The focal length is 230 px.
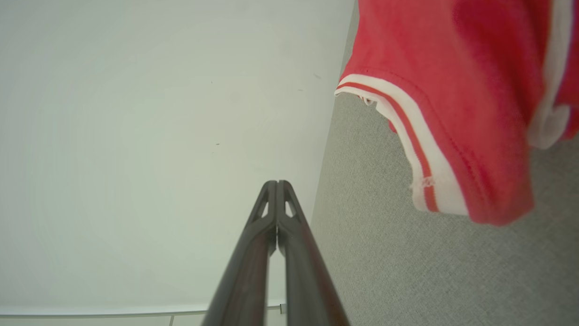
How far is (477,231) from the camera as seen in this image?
0.130 meters

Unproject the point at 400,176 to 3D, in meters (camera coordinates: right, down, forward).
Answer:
(0.094, 0.011, 0.198)

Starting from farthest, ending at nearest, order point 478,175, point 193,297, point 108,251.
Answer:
1. point 193,297
2. point 108,251
3. point 478,175

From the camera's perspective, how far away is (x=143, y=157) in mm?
580

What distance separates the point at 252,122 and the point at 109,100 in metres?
0.321

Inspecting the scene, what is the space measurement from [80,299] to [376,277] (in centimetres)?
135.9

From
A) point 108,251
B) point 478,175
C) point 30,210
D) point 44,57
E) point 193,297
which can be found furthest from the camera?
point 193,297

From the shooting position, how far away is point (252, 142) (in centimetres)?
59.4

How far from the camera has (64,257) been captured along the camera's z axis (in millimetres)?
728

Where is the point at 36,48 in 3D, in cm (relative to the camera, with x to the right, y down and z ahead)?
(-50.7, -22.9, 42.1)

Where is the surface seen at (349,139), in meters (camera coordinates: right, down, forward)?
(0.081, -0.032, 0.315)

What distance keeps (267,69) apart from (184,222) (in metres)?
0.522

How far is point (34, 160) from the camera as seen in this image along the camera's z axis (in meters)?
0.545

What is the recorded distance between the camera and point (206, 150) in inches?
23.16

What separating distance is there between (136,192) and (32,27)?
42.4cm

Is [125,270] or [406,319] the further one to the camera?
[125,270]

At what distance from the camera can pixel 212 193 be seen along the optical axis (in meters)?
0.652

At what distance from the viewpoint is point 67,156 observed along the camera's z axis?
0.559m

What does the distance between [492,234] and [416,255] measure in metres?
0.066

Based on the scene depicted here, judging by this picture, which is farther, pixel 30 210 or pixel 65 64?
pixel 30 210

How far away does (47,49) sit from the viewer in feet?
1.396

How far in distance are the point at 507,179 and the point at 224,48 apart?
20.16 inches

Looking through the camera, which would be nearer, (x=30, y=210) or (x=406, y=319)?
(x=406, y=319)
